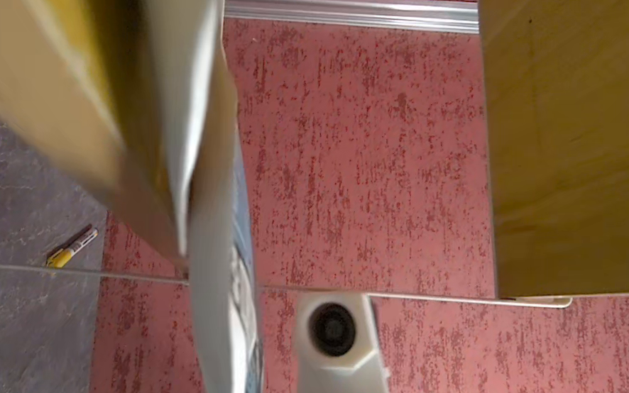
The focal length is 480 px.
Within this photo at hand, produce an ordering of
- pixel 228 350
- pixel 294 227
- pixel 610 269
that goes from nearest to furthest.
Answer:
1. pixel 228 350
2. pixel 610 269
3. pixel 294 227

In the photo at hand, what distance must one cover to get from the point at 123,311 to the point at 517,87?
603 millimetres

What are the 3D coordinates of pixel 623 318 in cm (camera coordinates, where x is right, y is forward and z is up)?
(45.8, 82.7, -17.3)

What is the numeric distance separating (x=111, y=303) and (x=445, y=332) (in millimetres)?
503

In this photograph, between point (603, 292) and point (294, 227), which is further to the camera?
point (294, 227)

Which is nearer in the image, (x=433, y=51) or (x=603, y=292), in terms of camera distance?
(x=603, y=292)

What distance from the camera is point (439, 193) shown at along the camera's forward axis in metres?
0.799

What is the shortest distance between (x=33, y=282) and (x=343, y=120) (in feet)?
1.714

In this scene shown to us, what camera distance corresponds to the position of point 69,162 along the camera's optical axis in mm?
64

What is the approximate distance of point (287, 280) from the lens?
2.409 ft

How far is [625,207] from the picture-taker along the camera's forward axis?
207 millimetres

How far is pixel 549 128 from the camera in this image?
25.1 cm

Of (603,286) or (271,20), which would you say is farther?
(271,20)

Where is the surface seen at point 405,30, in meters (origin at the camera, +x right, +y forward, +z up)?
(0.142, 0.826, 0.261)

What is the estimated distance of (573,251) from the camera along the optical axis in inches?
9.08

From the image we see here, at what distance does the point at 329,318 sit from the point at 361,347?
0.71 inches

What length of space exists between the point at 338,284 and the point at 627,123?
0.570 metres

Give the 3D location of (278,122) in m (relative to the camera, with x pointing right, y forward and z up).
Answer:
(-0.064, 0.765, 0.112)

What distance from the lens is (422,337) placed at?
0.763 meters

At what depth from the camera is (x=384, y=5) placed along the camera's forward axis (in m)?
0.791

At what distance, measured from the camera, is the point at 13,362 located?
14.56 inches

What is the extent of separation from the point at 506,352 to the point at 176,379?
0.495m

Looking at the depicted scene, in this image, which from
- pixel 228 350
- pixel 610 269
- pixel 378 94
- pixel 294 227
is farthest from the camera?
pixel 378 94
